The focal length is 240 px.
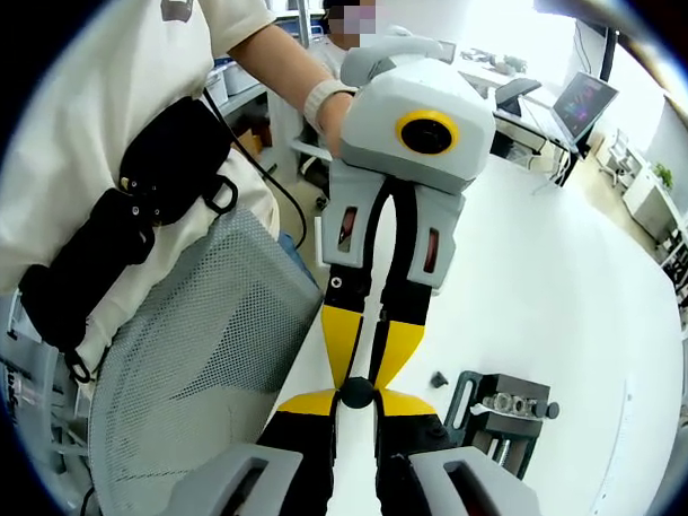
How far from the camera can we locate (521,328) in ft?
0.80

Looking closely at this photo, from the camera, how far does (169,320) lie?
16.9cm

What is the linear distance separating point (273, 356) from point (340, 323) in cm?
18.9

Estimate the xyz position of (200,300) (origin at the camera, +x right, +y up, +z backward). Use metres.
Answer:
(-0.135, -0.037, -0.192)

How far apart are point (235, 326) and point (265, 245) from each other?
9.2 centimetres

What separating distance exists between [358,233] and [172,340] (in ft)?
0.64

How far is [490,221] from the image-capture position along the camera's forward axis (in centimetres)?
34.7

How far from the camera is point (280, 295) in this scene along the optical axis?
26.2 cm

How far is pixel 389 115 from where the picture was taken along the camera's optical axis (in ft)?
0.29

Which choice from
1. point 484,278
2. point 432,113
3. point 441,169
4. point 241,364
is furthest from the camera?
point 484,278

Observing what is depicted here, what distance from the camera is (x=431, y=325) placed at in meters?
0.26

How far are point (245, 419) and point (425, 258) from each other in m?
0.30

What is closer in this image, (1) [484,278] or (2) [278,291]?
(2) [278,291]

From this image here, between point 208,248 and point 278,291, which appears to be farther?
point 278,291

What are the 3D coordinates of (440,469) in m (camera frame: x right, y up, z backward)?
(0.026, -0.055, -0.041)

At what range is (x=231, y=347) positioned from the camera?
22.5 cm

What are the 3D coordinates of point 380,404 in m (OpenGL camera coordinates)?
(0.016, -0.065, -0.092)

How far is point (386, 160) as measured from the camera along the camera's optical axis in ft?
0.39

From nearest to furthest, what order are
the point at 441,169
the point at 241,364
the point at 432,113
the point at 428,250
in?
the point at 432,113, the point at 441,169, the point at 428,250, the point at 241,364

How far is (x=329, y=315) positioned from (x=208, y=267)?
0.14 m

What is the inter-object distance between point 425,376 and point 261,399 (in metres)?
0.21

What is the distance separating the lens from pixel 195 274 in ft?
0.61
